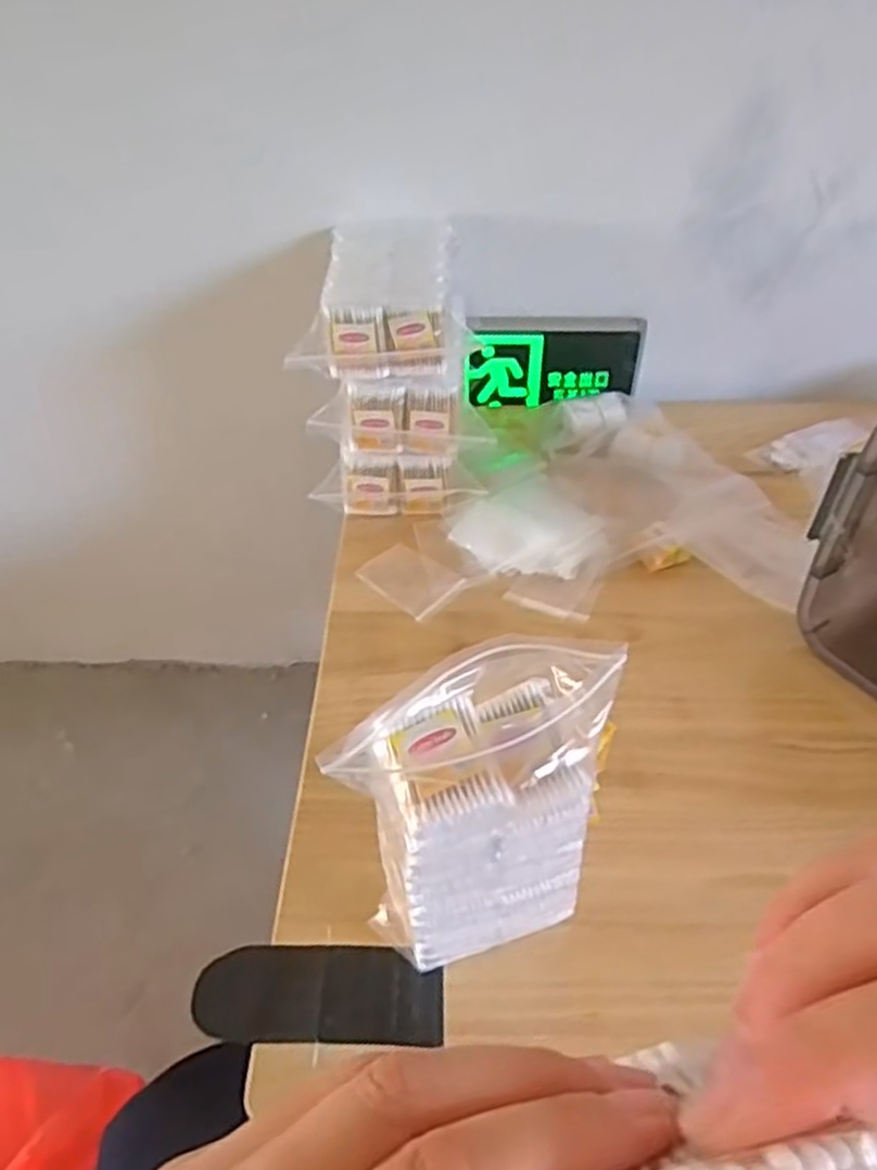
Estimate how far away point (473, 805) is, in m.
0.479
